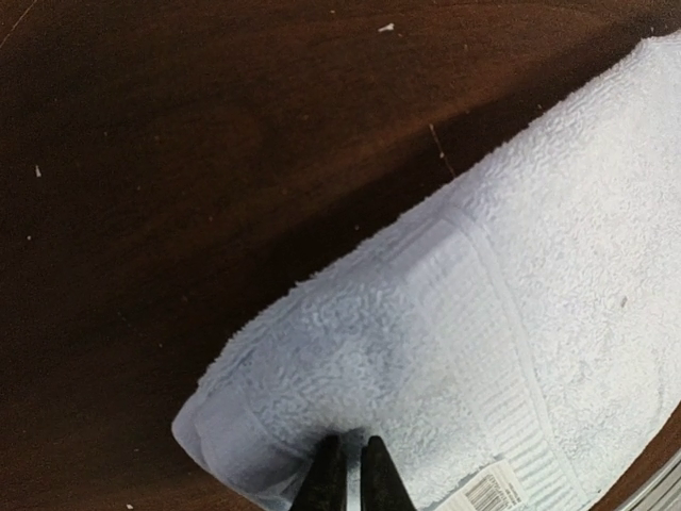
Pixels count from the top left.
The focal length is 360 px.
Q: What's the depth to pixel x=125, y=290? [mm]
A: 93 mm
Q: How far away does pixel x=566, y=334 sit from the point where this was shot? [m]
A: 0.104 m
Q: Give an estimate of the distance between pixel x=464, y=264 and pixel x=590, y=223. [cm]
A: 5.2 cm
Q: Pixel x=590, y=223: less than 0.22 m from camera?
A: yes
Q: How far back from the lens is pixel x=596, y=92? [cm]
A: 10.0 cm
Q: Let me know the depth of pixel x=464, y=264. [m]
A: 0.095 m
